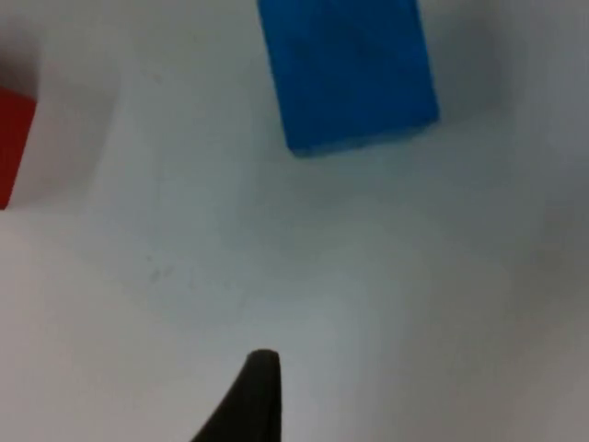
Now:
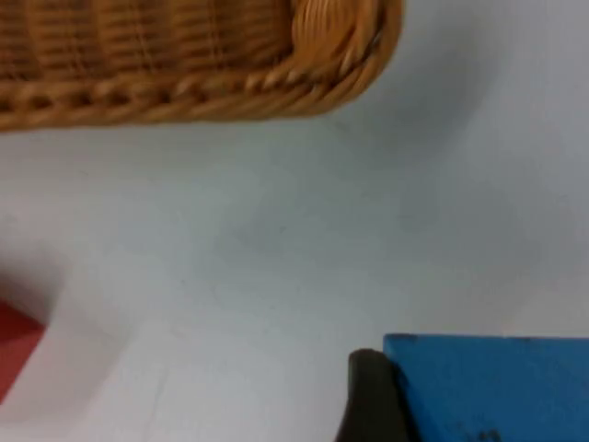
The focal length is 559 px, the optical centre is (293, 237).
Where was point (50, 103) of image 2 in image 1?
out of view
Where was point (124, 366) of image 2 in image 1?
[121, 129]
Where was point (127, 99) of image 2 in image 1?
out of view
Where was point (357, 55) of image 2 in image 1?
out of view
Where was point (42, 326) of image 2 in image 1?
[33, 101]
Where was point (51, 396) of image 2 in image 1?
[62, 170]
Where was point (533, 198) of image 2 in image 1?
out of view
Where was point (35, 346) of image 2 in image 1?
[34, 125]
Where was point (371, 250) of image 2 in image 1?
out of view
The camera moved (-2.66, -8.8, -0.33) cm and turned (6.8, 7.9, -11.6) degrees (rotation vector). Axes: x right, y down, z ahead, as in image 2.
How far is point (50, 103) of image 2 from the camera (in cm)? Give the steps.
Same point in image 1: out of view, so can't triangulate
Estimated depth ≈ 16.1 cm
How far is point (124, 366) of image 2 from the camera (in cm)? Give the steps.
Same point in image 1: (121, 129)
Lens distortion: small
With the camera's turn undone = (121, 129) rotated by (-6.8, -7.9, 11.6) degrees = (57, 151)
Disparity in y = 151 − 366 = -215 px
Pixels from centre = 151 − 237 = -86 px
Depth = (focal length × move down − pixels from centre × move ahead) / disparity = (559 × (-8.8) − (-86) × (-0.33)) / (-215) = (-4919.2 − 28.38) / (-215) = -4947.58 / (-215) = 23.0 cm
